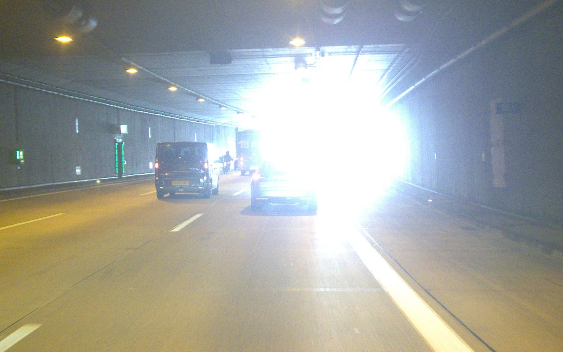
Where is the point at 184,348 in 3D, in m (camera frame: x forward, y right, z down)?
(8.20, -0.76, 1.35)

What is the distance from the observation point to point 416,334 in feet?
29.3

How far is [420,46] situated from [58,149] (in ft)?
61.4

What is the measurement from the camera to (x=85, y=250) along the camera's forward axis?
16.4m

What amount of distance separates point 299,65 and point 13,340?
34.8 meters

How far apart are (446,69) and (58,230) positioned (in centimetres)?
1585

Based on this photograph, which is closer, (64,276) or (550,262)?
(64,276)

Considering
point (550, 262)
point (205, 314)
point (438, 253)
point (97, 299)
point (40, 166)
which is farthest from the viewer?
point (40, 166)

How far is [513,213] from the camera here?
2407 cm

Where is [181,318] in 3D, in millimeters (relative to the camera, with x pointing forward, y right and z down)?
(9629, -929, 1314)

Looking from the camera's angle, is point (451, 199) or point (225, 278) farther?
point (451, 199)

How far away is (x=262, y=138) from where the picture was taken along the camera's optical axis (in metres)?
71.0

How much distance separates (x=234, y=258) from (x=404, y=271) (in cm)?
274

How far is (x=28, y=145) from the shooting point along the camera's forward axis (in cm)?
4156

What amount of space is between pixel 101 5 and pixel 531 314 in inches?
824

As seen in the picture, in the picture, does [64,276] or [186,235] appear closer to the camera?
[64,276]

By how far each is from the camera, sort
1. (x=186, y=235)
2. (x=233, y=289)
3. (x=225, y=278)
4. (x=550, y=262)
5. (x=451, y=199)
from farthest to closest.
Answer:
1. (x=451, y=199)
2. (x=186, y=235)
3. (x=550, y=262)
4. (x=225, y=278)
5. (x=233, y=289)

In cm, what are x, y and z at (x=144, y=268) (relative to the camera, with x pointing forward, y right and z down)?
(1377, -182, 122)

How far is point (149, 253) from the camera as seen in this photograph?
51.9 feet

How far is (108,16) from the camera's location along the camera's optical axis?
100 feet

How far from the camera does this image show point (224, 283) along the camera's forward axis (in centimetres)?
1224

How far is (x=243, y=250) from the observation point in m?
16.3

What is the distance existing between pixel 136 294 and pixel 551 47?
1173cm
